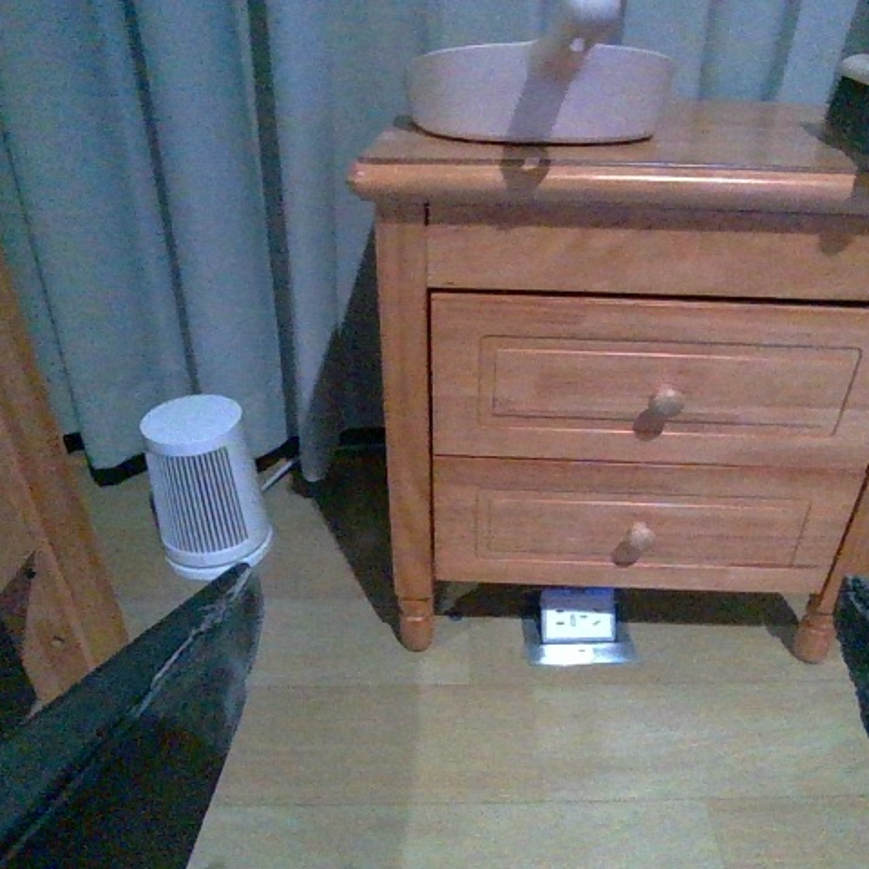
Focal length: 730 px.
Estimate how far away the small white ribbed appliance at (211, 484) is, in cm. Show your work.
Actual span ≈ 11.6 cm
Edges: (152, 499), (258, 473)
Span in the image = √((258 - 152)² + (499 - 473)²) = 109 px
Distance from the camera = focal length × actual span / span in the image = 730 × 11.6 / 109 = 77.7 cm
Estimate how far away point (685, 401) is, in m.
0.60
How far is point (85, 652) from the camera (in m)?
0.59
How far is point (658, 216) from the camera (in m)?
0.52
